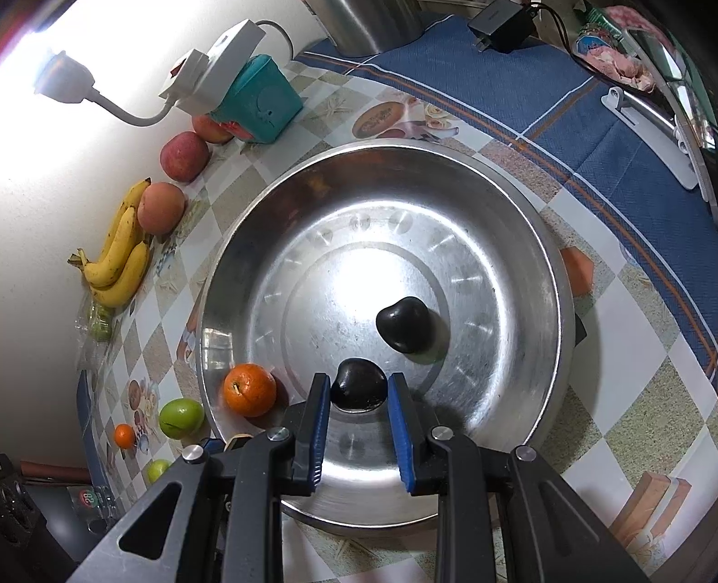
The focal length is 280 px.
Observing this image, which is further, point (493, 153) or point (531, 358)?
point (493, 153)

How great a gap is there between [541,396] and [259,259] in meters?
0.20

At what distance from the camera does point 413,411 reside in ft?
0.29

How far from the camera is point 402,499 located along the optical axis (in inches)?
4.43

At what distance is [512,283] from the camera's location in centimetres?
12.9

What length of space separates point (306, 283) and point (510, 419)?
15.0 centimetres

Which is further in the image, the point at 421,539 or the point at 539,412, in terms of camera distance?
the point at 421,539

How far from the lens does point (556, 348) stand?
94mm

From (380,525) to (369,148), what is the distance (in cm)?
21.0

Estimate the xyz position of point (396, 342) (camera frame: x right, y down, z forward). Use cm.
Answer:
(1.9, 2.6, 13.9)

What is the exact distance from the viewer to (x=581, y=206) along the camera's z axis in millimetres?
126

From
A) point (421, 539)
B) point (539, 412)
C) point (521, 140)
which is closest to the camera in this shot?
point (539, 412)

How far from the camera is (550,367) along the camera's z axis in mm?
94

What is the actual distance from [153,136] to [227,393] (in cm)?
41.3

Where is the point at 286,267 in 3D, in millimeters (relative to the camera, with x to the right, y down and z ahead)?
(-53, -18, 202)

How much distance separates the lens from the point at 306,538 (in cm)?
13.7

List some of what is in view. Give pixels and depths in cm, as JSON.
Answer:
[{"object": "dark cherry", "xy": [359, 388], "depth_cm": 11.9}, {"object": "orange", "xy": [249, 389], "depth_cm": 15.5}]

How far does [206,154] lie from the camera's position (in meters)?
0.32
